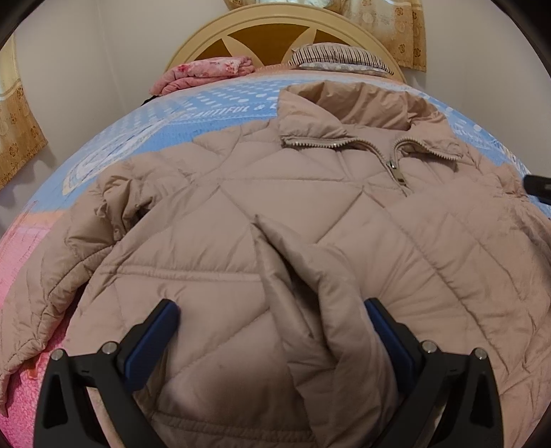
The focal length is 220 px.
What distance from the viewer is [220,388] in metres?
0.07

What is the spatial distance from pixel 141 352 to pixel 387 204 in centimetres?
17.4

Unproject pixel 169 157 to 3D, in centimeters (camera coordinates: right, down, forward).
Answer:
(-12.0, -7.8, 22.2)

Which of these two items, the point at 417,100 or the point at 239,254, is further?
the point at 417,100

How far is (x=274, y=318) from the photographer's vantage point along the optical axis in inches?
3.51

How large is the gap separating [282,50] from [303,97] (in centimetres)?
137.0

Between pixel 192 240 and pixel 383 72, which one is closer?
pixel 192 240

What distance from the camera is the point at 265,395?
6.8 centimetres

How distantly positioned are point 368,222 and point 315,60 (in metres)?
1.31

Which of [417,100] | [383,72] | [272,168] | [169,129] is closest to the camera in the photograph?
[272,168]

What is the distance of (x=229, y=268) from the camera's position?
0.11 m

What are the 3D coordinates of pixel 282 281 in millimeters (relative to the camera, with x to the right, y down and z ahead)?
(3, 26, 99)

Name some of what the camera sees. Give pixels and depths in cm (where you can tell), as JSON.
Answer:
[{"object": "striped pillow", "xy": [339, 57], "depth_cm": 96.4}, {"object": "folded pink quilt", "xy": [206, 71], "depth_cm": 89.3}, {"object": "beige quilted puffer jacket", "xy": [309, 216], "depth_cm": 13.8}, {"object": "round wooden headboard", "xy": [273, 30]}]

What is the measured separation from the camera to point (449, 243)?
114 millimetres

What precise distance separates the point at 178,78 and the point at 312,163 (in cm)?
116.6

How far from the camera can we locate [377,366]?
6.3cm

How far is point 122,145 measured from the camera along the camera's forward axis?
1.288ft

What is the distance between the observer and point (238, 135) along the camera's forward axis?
0.25 meters
